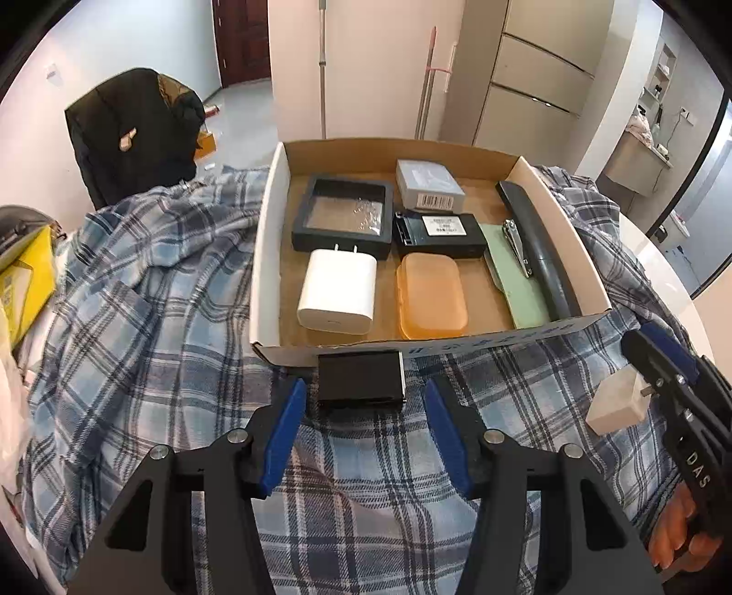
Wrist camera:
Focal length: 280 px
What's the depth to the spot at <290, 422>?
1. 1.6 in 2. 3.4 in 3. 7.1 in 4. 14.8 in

2.

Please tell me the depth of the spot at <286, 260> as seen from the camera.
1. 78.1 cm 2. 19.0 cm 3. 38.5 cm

2.

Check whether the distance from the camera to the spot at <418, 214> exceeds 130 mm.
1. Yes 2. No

1.

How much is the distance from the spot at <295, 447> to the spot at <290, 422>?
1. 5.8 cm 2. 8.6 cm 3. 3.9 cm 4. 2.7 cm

1.

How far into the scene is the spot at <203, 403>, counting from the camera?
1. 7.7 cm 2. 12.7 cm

2.

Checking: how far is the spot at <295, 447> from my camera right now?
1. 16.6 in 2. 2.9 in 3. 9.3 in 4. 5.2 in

4.

